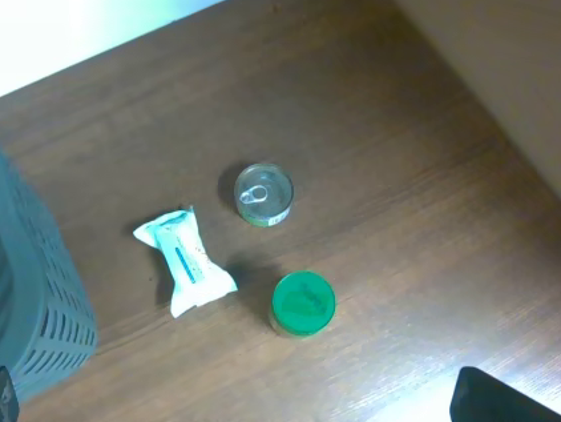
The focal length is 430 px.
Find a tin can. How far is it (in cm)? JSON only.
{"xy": [263, 184], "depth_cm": 54.8}
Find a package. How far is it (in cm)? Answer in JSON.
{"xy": [166, 233], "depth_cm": 52.4}
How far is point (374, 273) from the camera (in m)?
0.542
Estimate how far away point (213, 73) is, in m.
0.643
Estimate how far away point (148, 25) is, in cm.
65.8
